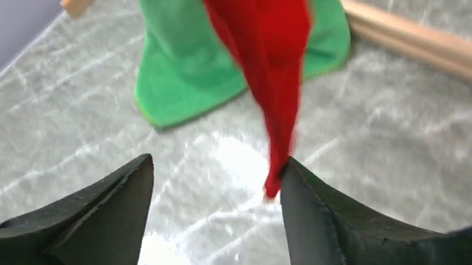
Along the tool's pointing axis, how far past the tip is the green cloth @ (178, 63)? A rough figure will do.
~18 cm.
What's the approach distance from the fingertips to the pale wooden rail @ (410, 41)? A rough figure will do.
~16 cm.
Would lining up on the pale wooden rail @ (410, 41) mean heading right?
Yes.
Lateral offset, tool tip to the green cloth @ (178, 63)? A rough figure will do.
5 cm left.
